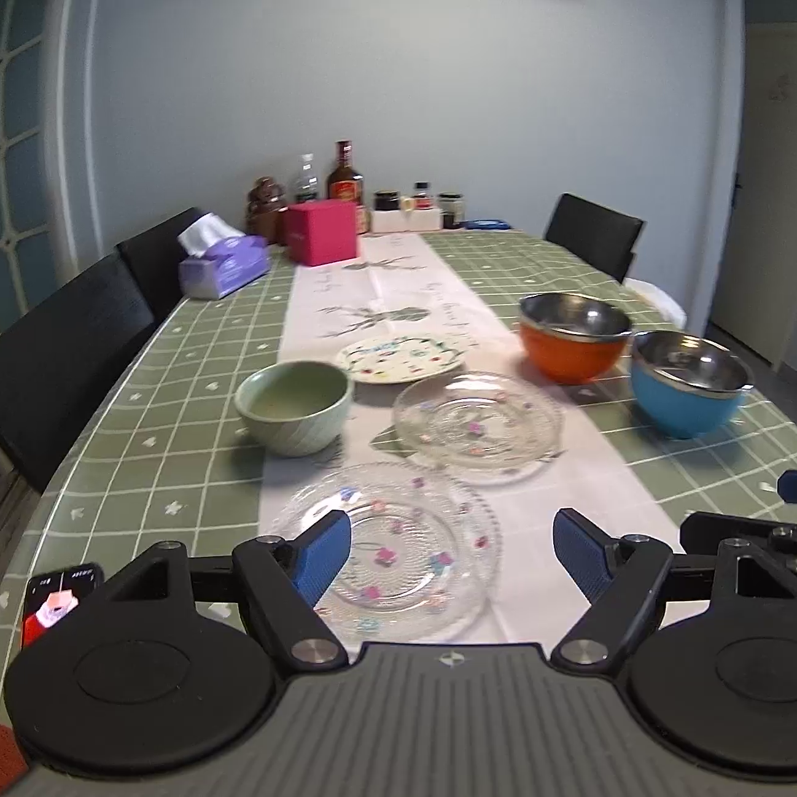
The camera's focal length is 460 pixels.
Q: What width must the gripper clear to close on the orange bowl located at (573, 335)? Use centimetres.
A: 11.3 centimetres
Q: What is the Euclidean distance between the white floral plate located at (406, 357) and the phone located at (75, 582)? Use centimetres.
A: 40.3 centimetres
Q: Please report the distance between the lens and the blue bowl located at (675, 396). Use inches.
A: 14.5 inches
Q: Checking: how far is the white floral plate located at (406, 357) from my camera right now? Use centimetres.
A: 51.4 centimetres
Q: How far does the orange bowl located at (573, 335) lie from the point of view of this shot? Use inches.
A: 17.0 inches
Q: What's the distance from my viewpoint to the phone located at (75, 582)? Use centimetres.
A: 22.2 centimetres
